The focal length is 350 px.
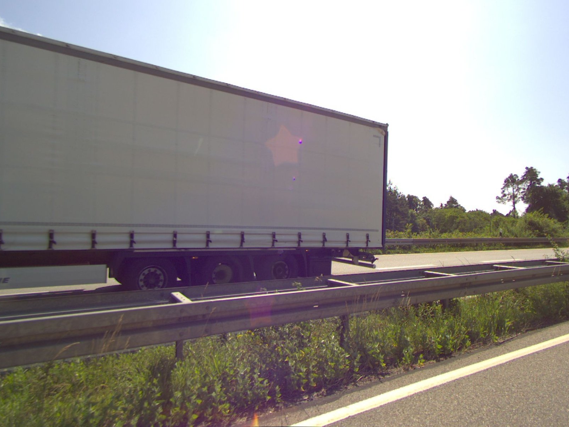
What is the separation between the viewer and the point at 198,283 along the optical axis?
28.1 ft

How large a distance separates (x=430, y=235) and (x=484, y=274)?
618 inches

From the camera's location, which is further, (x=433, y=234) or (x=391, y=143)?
(x=433, y=234)

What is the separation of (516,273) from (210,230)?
5297 mm

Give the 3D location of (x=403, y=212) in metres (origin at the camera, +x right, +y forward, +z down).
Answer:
(3.23, 9.44, -0.02)

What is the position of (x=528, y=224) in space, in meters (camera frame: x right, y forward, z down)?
(18.69, 26.64, 0.82)

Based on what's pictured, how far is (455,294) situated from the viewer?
4845mm

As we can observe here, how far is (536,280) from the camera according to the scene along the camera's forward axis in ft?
20.0

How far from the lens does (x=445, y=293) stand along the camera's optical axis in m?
4.77

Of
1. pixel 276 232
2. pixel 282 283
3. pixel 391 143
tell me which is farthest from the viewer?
pixel 391 143

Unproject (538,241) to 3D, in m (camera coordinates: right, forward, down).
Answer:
(18.36, 25.19, 1.95)

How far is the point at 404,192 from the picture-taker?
31.0 ft

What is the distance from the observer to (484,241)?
2261cm

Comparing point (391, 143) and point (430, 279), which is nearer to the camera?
point (430, 279)

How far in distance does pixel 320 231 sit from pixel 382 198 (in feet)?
6.91

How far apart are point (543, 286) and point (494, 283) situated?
1692 mm

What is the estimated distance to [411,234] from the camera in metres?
9.52

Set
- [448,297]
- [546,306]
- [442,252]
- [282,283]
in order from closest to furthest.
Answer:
[282,283] < [448,297] < [546,306] < [442,252]

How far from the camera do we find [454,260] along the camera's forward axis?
14.2m

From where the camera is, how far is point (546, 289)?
6208 millimetres

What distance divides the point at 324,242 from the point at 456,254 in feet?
36.8

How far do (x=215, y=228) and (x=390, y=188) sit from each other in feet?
16.1

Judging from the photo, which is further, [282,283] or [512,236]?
[512,236]
